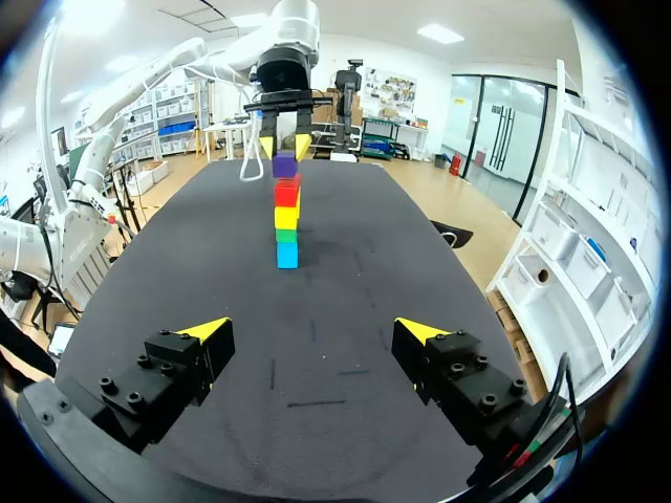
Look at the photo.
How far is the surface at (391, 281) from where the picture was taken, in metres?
The surface at (391, 281) sits about 0.328 metres away.
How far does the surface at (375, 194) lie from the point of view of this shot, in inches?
Roughly 23.2 inches from the viewpoint.
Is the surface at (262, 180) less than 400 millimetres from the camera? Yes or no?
no
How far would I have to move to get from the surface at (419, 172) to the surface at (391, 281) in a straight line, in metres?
4.020 metres
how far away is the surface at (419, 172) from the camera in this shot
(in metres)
Approximately 3.682 metres.
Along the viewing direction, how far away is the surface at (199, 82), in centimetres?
289.5 centimetres from the camera.
